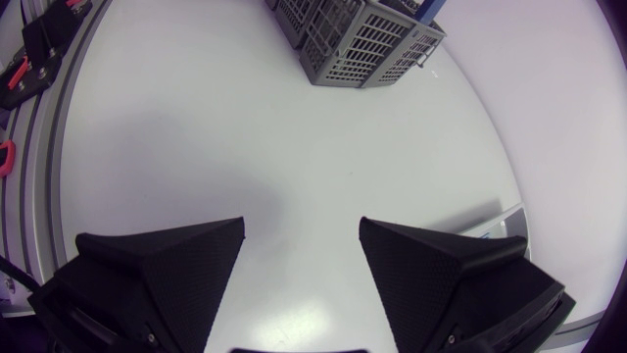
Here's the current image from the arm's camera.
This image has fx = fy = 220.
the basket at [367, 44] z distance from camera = 189 millimetres
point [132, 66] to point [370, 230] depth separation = 75 millimetres
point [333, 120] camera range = 229 millimetres
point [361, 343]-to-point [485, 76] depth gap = 333 millimetres
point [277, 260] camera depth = 155 millimetres
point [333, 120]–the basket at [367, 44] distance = 87 millimetres
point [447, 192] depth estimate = 260 millimetres
